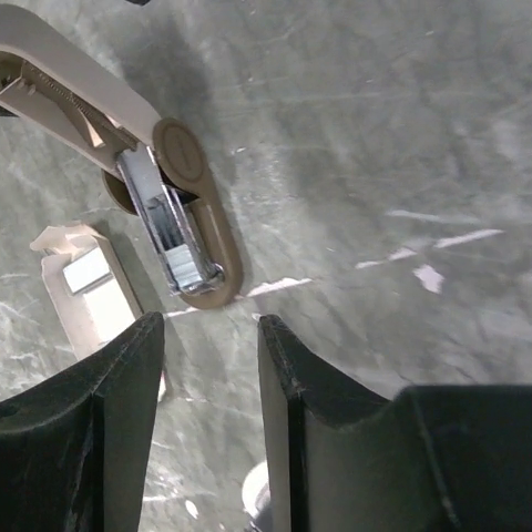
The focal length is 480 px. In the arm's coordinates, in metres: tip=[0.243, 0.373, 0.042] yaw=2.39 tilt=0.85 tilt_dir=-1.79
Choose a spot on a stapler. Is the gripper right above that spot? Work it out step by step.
Stapler: at (29, 71)
Spot straight below the gripper: (254, 303)
Offset right in the picture ≈ -0.039 m
Offset up in the picture ≈ 0.073 m
Picture right, in the arm's axes = (cos(yaw), sin(yaw)) = (cos(2.39), sin(2.39)) = (-0.731, 0.683)
Picture up, in the arm's axes = (-sin(yaw), cos(yaw)) = (-0.683, -0.731)
Move = offset right * picture right + offset up * picture up = -0.039 * (-0.731, 0.683) + 0.073 * (-0.683, -0.731) = (-0.021, -0.080) m
New position = tip + move = (0.243, 0.373) + (-0.021, -0.080) = (0.222, 0.293) m
Length of the move = sqrt((-0.021)^2 + (-0.080)^2) = 0.083 m
Lined up (within 0.02 m)? 0.083 >= 0.02, so no
